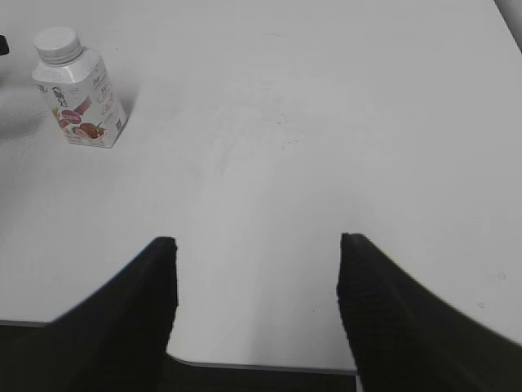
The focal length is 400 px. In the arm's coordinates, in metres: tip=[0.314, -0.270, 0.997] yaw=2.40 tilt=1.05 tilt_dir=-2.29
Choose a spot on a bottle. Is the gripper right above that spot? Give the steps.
Bottle: at (71, 77)
Going straight down, the gripper lands at: (265, 391)
Gap right in the picture: about -0.180 m
Gap up in the picture: about 0.261 m
Picture right, in the arm's axes = (cos(yaw), sin(yaw)) = (cos(2.40), sin(2.40)) = (-0.737, 0.675)
Picture up, in the arm's axes = (-sin(yaw), cos(yaw)) = (-0.675, -0.737)
Move = gap right * picture right + gap up * picture up = -0.180 * (-0.737, 0.675) + 0.261 * (-0.675, -0.737) = (-0.044, -0.314) m
New position = tip + move = (0.314, -0.270) + (-0.044, -0.314) = (0.270, -0.584) m
Distance to move = sqrt((-0.044)^2 + (-0.314)^2) = 0.317 m
Lined up (within 0.02 m)? 0.317 >= 0.02, so no
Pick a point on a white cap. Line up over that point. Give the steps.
White cap: at (59, 45)
Going straight down, the gripper lands at: (265, 391)
Gap right in the picture: about -0.184 m
Gap up in the picture: about 0.275 m
Picture right, in the arm's axes = (cos(yaw), sin(yaw)) = (cos(2.40), sin(2.40)) = (-0.737, 0.675)
Picture up, in the arm's axes = (-sin(yaw), cos(yaw)) = (-0.675, -0.737)
Move = gap right * picture right + gap up * picture up = -0.184 * (-0.737, 0.675) + 0.275 * (-0.675, -0.737) = (-0.050, -0.327) m
New position = tip + move = (0.314, -0.270) + (-0.050, -0.327) = (0.264, -0.597) m
Distance to move = sqrt((-0.050)^2 + (-0.327)^2) = 0.331 m
Lined up before moving (within 0.02 m)? 0.331 >= 0.02, so no
